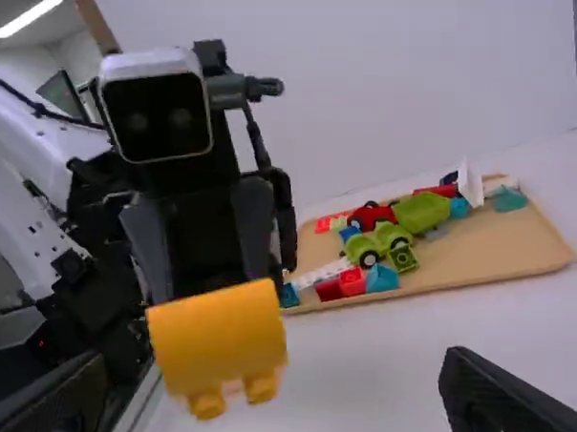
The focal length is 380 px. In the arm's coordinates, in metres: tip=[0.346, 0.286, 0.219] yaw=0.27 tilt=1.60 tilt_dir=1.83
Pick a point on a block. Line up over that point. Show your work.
Block: at (219, 336)
Where the gripper would land: (275, 370)
Gap right in the picture ≈ -0.010 m
Gap up in the picture ≈ 0.003 m
Picture right, in the arm's axes = (cos(yaw), sin(yaw)) = (cos(0.27), sin(0.27)) = (0.964, 0.267)
Picture up, in the arm's axes = (-sin(yaw), cos(yaw)) = (-0.267, 0.964)
Move = gap right × picture right + gap up × picture up = -0.010 × (0.964, 0.267) + 0.003 × (-0.267, 0.964) = (-0.010, 0.000) m
Goal = tip + move = (0.346, 0.286) + (-0.010, 0.000) = (0.336, 0.286) m
Distance to move = √((-0.010)² + 0.000²) = 0.010 m
Lined up to begin with (within 0.02 m)? 0.010 < 0.02, so yes
